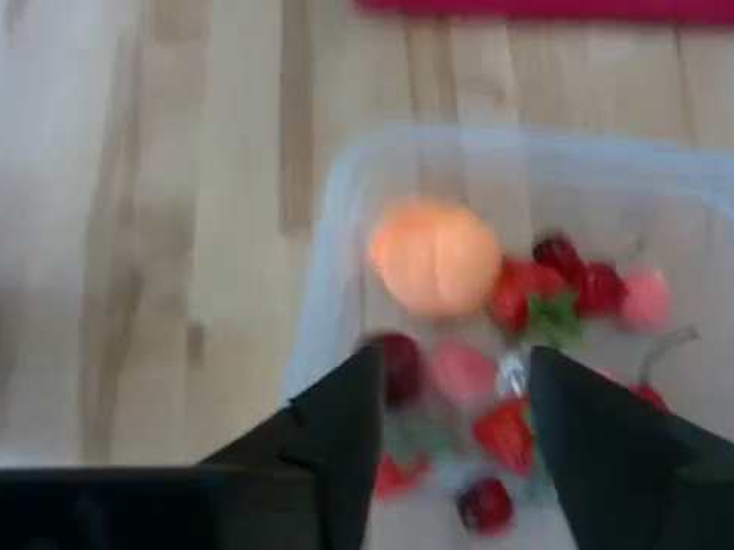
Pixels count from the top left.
1. What's the distance between point 185,98 and the round orange-pink fruit at 433,255, in cm?
20.2 centimeters
2. What distance is point 309,439 from the camera at, in cm?
6.5 centimeters
3. What depth does the camera see the round orange-pink fruit at 433,255 at, in cm?
21.3 centimeters
4. Compute the depth of point 222,248 in camera coordinates. In cm, please.
28.2 centimeters
5. Can you tell me whether point 190,440 or point 242,197 is closer to the camera?
point 190,440
6. Determine whether point 265,315 is positioned farther from the camera than point 185,98.
no
7. Find the real distance, not the image one, between point 167,86 and point 265,315. In cm, please.
16.6 centimeters
